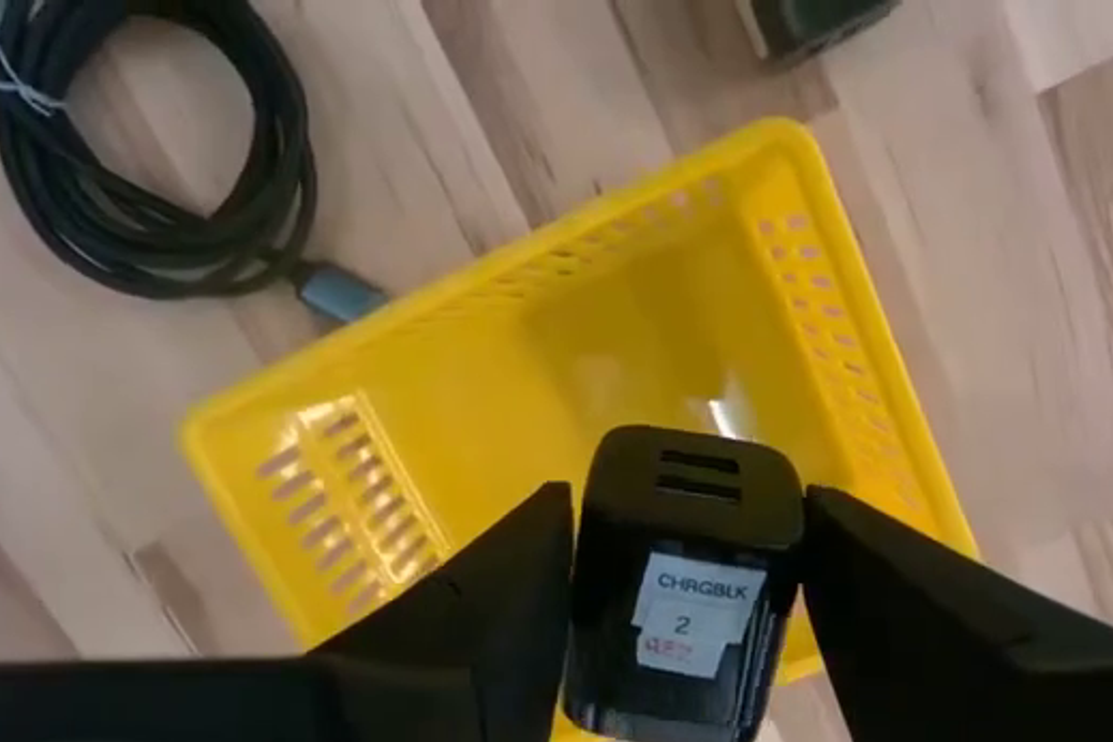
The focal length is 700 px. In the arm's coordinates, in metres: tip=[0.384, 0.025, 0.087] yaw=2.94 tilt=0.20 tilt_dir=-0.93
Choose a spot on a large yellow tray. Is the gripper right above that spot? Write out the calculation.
Large yellow tray: at (674, 312)
Spot straight below the gripper: (693, 509)
Gap right in the image: about -0.012 m
Gap up in the image: about 0.020 m
Image right, in the arm's axes = (cos(yaw), sin(yaw)) = (cos(2.94), sin(2.94)) = (-0.980, 0.200)
Image up, in the arm's axes = (-sin(yaw), cos(yaw)) = (-0.200, -0.980)
Move = gap right * image right + gap up * image up = -0.012 * (-0.980, 0.200) + 0.020 * (-0.200, -0.980) = (0.008, -0.022) m
New position = tip + move = (0.384, 0.025) + (0.008, -0.022) = (0.392, 0.003) m
Length of the move = sqrt(0.008^2 + (-0.022)^2) = 0.023 m
Lined up (within 0.02 m)? 0.023 >= 0.02, so no
